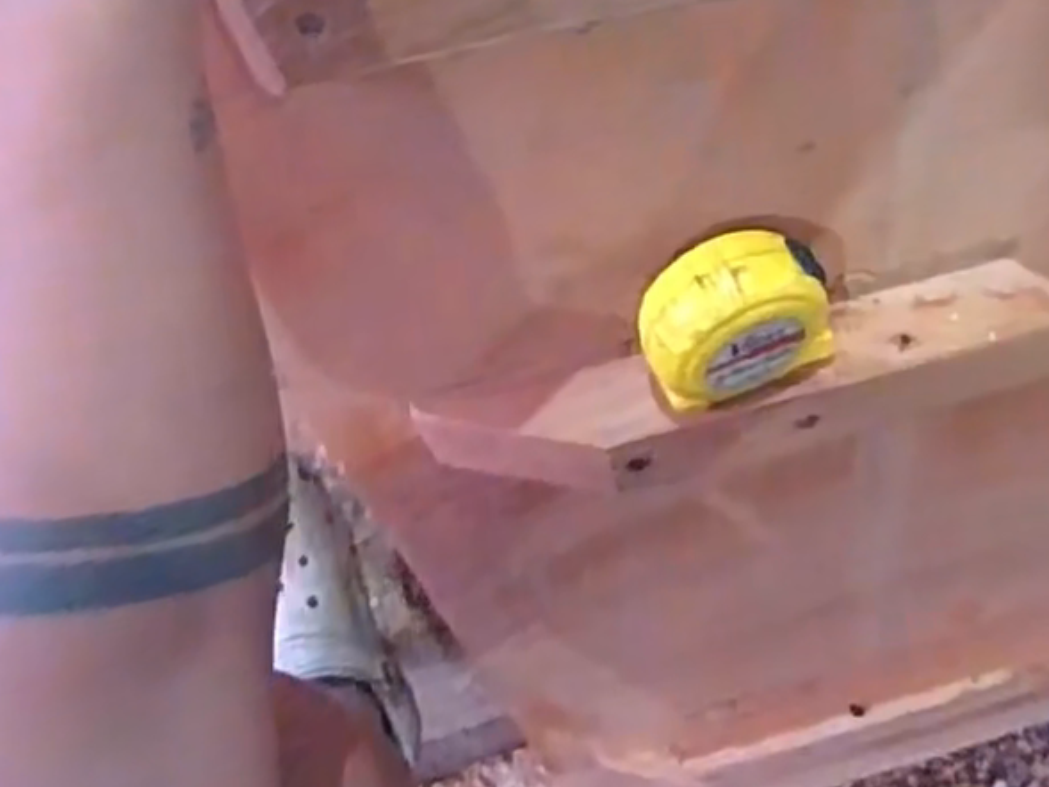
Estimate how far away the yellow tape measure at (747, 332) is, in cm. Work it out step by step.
Opposite edges: (637, 344), (827, 284)
Physical size ≈ 8.2 cm
Size in the image = √((827 − 637)² + (344 − 284)²) = 199 px
Focal length ≈ 1110 px
Depth = focal length × physical size ÷ size in the image = 1110 × 8.2 ÷ 199 = 45.7 cm
